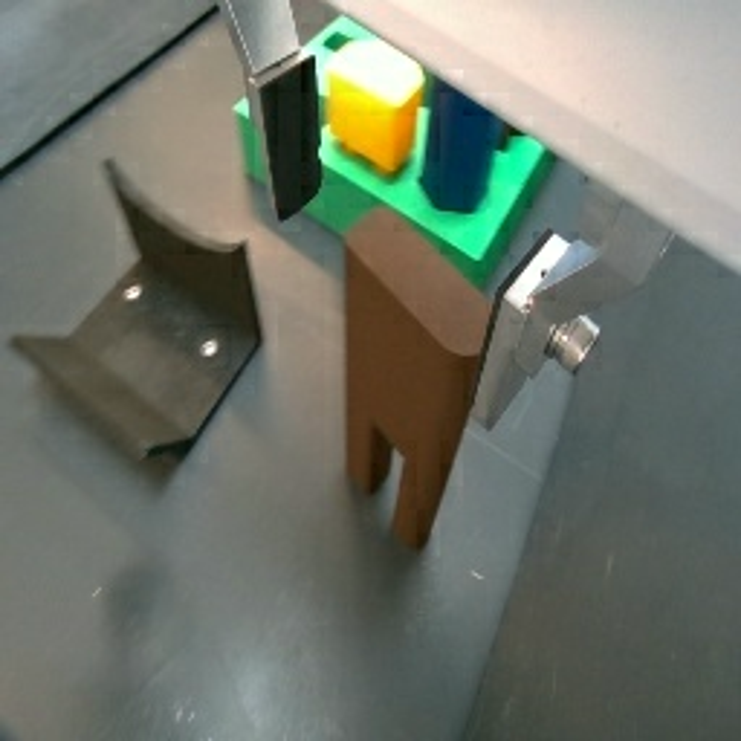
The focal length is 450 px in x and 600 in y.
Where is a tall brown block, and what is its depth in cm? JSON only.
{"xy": [415, 325], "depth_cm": 15.8}
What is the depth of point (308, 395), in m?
0.318
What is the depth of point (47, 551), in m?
0.267
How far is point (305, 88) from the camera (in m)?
0.143
